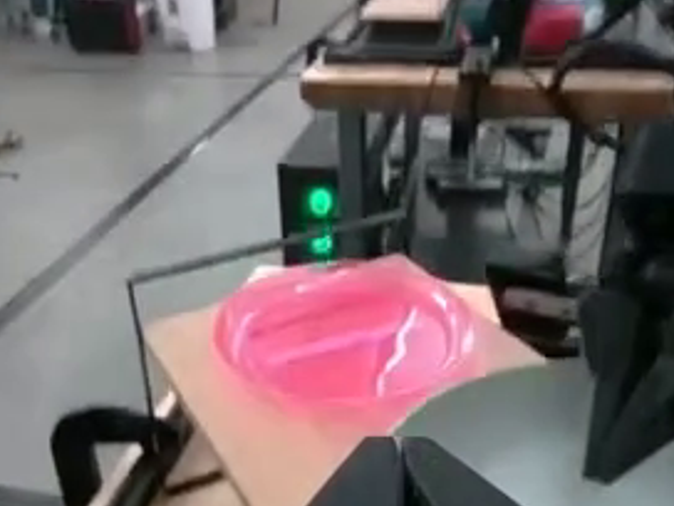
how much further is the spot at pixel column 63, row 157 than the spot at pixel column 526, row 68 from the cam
211 cm
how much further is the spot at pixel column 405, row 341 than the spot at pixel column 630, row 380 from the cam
15 cm
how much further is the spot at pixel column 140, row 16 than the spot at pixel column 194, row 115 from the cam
81 cm
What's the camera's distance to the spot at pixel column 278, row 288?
52 cm
